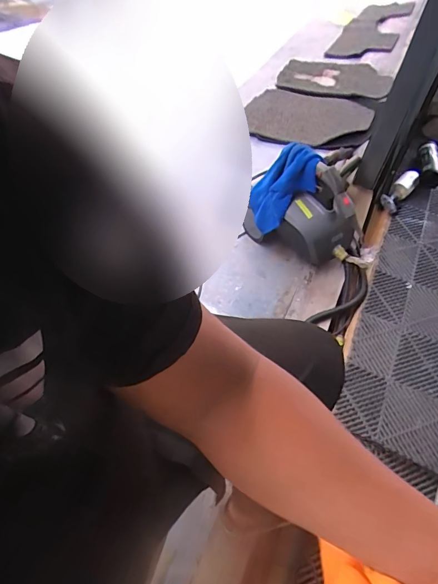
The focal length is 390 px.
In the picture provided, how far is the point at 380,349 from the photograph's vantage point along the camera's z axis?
118.8 cm

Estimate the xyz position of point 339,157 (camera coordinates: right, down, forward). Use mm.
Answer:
(462, -518, 1498)

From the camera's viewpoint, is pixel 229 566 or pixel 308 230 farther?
pixel 308 230

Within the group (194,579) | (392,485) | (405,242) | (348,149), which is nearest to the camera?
(392,485)

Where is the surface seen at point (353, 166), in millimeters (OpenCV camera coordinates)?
(504, -470, 1463)

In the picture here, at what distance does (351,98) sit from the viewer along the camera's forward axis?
1.92m

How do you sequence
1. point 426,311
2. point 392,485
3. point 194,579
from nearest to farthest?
point 392,485
point 194,579
point 426,311

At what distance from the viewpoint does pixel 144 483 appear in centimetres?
42.6

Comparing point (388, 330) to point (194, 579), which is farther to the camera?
point (388, 330)

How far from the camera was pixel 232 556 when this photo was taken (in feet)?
2.85

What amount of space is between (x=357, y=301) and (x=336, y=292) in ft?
0.23

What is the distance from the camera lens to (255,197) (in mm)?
1297

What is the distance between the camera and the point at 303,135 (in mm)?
1848

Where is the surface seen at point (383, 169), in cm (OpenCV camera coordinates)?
(64.9, -48.2, 154.0)

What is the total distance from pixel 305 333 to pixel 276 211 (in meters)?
0.74

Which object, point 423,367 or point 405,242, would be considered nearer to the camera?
point 423,367

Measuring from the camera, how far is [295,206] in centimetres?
124.6

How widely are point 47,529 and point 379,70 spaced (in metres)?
2.46

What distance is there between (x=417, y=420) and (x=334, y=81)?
175.2 cm

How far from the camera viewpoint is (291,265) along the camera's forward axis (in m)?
1.38

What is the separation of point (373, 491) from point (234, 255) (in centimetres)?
116.3

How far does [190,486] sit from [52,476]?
159 mm

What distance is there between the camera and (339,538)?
326mm
